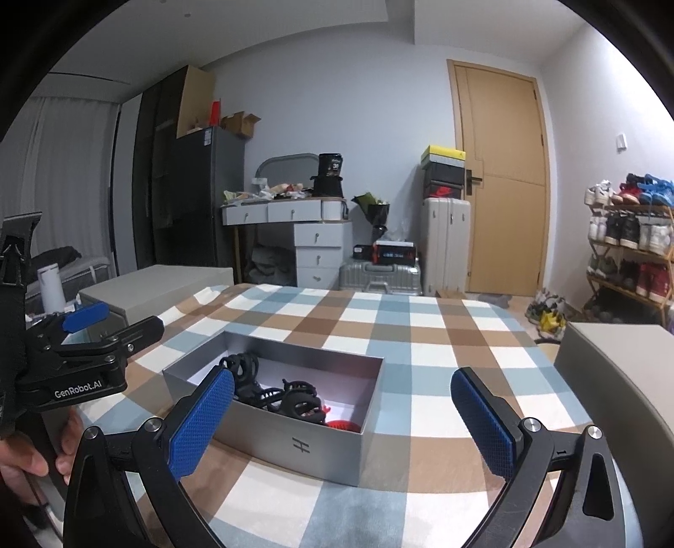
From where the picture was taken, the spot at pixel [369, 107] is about 1.77 m away.
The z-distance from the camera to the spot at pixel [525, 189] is 1.70 m.
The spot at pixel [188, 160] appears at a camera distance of 1.69 m.
